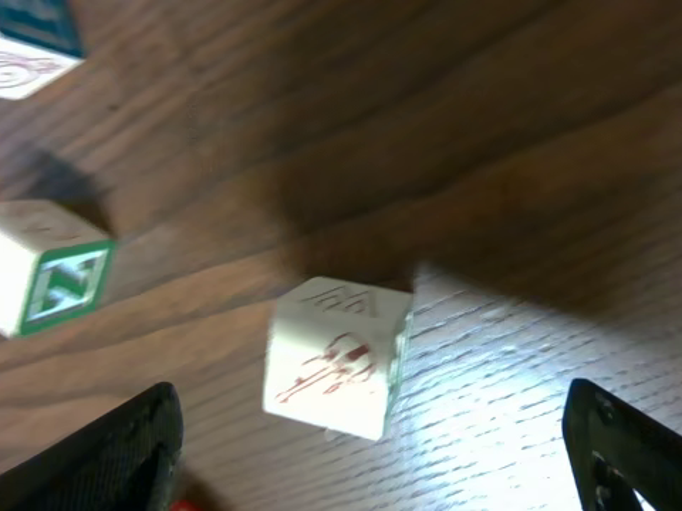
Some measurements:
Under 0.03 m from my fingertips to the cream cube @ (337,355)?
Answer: Yes.
